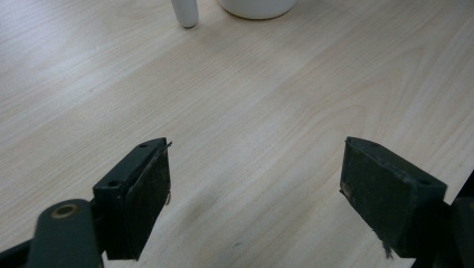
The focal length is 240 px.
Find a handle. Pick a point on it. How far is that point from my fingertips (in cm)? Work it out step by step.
Where the fingertips would meet: at (257, 150), depth ≈ 11.4 cm
Handle: at (187, 19), depth ≈ 18.3 cm
Ahead = object depth − fingertip depth = 18.3 − 11.4 = 6.9 cm
Right of the fingertips ≈ -4.7 cm
Down from the fingertips ≈ -9.5 cm
Straight-line distance = √(ahead² + right² + down²) = √(6.9² + (-4.7)² + (-9.5)²) = 12.6 cm
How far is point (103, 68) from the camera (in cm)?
17.3
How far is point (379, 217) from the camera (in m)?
0.08
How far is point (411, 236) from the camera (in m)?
0.07
